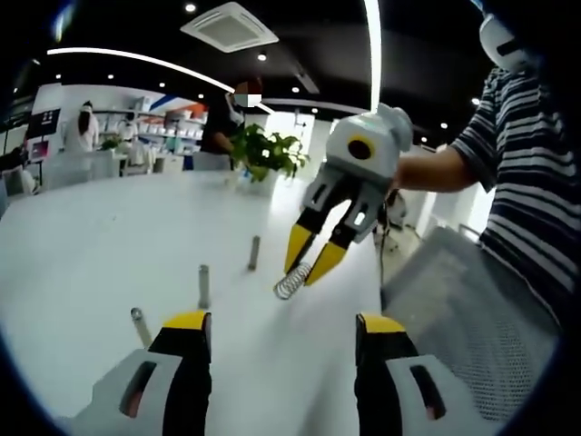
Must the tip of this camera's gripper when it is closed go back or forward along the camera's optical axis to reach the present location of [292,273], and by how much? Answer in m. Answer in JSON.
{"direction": "forward", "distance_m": 0.058}

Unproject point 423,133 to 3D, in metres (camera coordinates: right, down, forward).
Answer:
(3.345, -2.274, 3.453)

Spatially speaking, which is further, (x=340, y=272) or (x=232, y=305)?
(x=340, y=272)

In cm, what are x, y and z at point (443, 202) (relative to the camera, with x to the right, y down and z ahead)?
(356.5, -53.4, 331.2)

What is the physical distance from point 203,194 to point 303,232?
628 millimetres

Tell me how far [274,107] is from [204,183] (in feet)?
17.076

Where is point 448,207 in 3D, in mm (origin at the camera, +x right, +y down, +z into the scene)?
(3553, -397, 3152)

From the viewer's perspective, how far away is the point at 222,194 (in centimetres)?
75.0

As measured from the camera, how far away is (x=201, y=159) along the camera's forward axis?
1.267 metres

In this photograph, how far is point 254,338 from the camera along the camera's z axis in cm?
18.2

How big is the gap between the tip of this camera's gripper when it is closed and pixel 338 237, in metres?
0.092

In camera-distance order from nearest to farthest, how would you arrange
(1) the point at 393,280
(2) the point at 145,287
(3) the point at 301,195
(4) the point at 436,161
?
(2) the point at 145,287, (4) the point at 436,161, (1) the point at 393,280, (3) the point at 301,195

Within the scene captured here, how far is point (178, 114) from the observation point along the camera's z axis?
302.4cm

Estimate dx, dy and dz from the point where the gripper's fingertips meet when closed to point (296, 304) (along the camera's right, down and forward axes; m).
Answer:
(0.009, 0.051, 0.135)

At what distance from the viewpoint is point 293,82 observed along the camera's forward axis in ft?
11.568

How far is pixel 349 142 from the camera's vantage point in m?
0.163

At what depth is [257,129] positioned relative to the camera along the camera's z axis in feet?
2.645

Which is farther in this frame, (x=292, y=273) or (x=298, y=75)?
(x=298, y=75)

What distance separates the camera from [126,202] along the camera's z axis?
44.8cm

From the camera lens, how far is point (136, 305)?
6.45 inches

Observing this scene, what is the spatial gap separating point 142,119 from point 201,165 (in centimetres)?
371.0

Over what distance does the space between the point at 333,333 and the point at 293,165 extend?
0.778 metres

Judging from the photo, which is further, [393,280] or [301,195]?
[301,195]

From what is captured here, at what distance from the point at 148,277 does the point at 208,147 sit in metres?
1.298

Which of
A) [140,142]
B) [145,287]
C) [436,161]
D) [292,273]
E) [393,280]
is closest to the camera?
[292,273]

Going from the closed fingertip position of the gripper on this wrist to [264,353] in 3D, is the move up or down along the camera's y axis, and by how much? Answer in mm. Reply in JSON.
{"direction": "down", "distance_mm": 73}

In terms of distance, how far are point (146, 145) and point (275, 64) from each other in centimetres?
286.1
